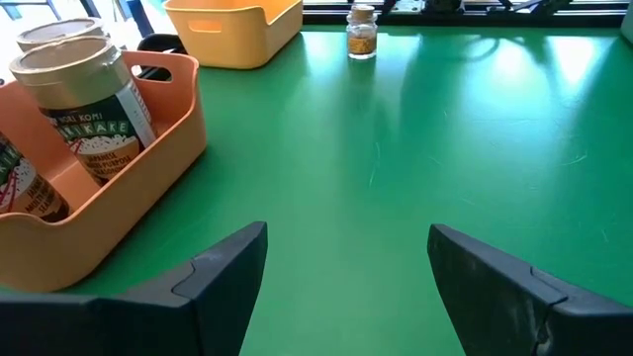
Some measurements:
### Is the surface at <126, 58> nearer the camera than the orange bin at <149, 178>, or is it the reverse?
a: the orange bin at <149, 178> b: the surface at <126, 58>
a: the orange bin at <149, 178>

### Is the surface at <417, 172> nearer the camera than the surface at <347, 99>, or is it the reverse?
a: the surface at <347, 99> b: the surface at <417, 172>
b: the surface at <417, 172>

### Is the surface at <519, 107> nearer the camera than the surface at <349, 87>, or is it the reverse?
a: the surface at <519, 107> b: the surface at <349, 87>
a: the surface at <519, 107>

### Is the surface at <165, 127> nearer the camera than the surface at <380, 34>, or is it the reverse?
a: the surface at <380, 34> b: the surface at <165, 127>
b: the surface at <165, 127>

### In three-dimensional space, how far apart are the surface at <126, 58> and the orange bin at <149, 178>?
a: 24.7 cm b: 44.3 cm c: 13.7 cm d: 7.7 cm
c: 13.7 cm

